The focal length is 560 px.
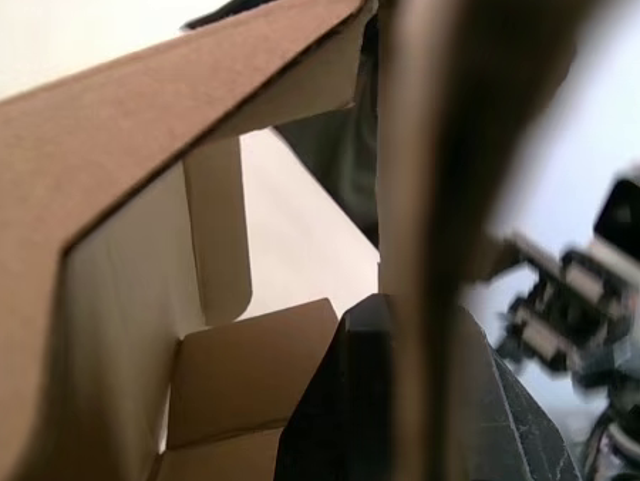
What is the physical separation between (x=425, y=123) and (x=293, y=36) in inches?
0.87

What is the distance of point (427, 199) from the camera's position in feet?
0.266

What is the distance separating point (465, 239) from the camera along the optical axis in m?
0.077

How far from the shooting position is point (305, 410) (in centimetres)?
7.0

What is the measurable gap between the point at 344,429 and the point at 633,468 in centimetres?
39.8

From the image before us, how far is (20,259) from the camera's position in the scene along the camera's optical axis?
0.064 meters

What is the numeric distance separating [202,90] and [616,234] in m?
0.261

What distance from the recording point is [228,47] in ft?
0.211

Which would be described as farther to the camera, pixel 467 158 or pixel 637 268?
pixel 637 268

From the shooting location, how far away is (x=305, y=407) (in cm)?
7.1

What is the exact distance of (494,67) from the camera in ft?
0.221

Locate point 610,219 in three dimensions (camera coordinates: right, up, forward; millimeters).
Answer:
(142, 10, 267)

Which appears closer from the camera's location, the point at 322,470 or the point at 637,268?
the point at 322,470

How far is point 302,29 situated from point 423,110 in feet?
0.067

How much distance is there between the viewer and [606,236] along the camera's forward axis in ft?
0.887

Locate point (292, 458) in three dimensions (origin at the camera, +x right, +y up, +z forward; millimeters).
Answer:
(-3, -25, 64)

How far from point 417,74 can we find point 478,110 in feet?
0.039

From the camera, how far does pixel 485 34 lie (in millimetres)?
65

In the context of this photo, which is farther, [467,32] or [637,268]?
[637,268]

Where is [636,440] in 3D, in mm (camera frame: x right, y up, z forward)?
(216, -136, 363)
